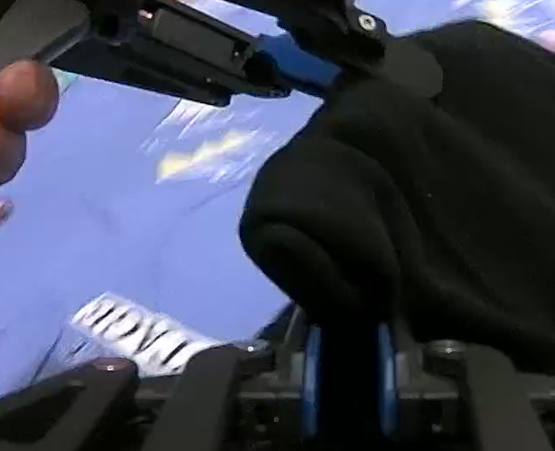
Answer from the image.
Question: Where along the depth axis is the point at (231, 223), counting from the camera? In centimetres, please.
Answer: 48.3 cm.

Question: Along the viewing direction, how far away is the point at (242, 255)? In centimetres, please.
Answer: 44.4 cm.

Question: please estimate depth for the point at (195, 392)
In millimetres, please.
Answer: 82 mm.

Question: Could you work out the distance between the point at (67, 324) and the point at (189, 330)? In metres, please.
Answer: 0.084 m.

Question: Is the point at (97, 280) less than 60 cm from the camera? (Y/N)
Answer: Y.

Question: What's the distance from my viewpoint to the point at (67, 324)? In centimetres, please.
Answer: 39.3 cm.

